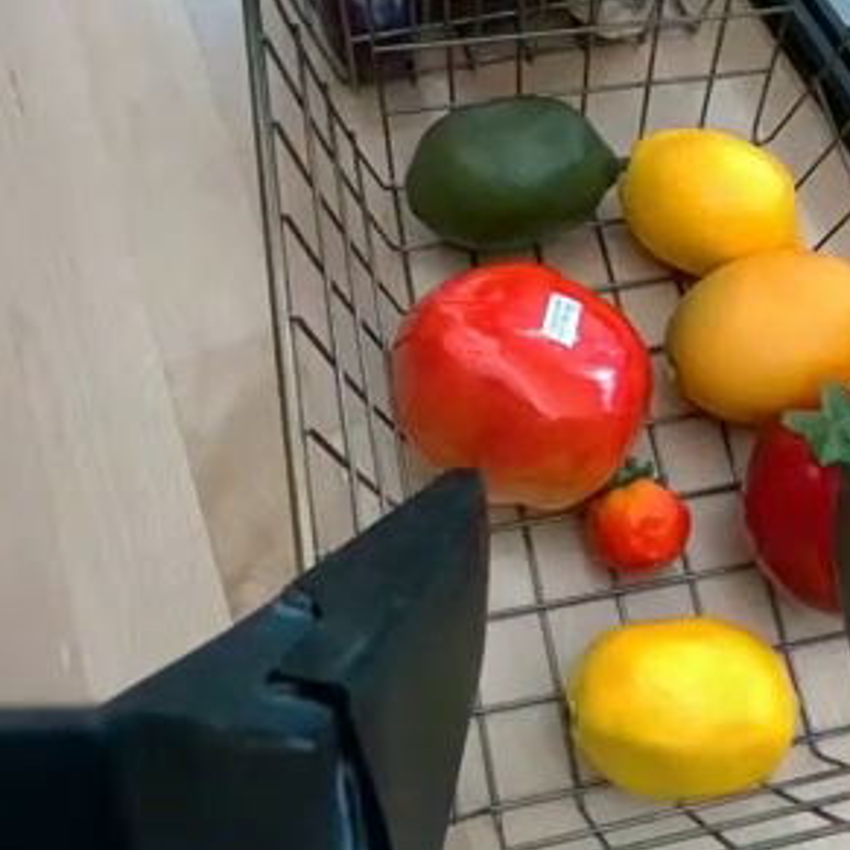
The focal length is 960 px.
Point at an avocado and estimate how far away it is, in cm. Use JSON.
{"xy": [512, 173], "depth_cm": 33.8}
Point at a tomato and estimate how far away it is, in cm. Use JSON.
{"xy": [518, 351], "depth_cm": 28.3}
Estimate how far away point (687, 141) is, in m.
0.352
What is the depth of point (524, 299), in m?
0.292
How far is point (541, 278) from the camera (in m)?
0.301
